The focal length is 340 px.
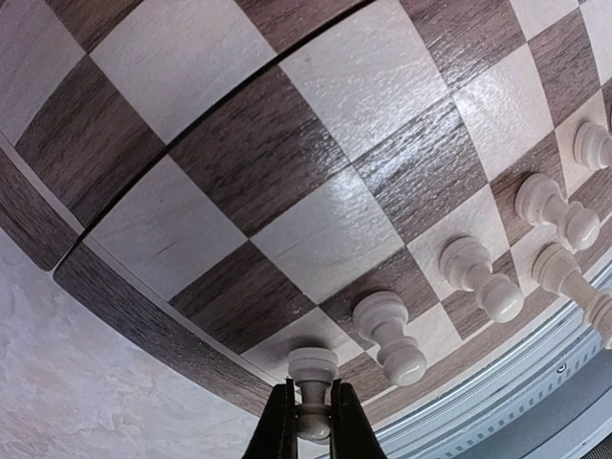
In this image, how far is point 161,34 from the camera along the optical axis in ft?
0.187

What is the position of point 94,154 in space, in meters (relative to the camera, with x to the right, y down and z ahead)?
(-0.049, -0.017, 0.066)

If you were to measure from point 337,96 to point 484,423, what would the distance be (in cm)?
27.9

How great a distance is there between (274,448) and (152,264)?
0.176ft

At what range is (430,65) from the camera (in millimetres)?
69

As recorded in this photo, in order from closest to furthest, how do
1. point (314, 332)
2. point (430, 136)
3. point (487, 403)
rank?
point (430, 136) < point (314, 332) < point (487, 403)

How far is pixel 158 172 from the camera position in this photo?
0.071 metres

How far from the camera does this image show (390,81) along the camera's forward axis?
2.74 inches

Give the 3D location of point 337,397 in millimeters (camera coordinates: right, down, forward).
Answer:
(8, 44, 82)

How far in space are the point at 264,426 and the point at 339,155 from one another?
0.215ft

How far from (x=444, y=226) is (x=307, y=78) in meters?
0.055

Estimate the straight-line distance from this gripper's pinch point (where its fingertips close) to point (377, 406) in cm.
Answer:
5.4

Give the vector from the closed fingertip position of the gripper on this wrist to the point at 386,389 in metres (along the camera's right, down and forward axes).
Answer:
(0.031, 0.015, 0.031)

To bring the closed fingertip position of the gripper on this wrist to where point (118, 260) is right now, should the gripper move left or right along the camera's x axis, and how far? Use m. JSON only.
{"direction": "left", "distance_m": 0.051}

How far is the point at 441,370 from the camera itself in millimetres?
127

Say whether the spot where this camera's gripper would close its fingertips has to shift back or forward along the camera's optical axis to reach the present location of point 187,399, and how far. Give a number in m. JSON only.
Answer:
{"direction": "forward", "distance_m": 0.052}

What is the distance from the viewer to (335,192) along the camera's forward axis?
0.080 m

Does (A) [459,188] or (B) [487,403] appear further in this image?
(B) [487,403]

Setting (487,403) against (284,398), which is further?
(487,403)

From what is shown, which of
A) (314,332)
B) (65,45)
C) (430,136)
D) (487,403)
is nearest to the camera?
(65,45)

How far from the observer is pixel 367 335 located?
0.305 feet

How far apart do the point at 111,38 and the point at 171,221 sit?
45 mm

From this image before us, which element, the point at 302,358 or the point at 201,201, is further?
the point at 302,358

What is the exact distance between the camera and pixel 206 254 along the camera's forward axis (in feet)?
0.270

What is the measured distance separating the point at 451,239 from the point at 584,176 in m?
0.063

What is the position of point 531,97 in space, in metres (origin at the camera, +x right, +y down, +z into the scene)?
(0.063, -0.038, 0.076)

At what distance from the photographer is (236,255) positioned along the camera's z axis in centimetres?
8.4
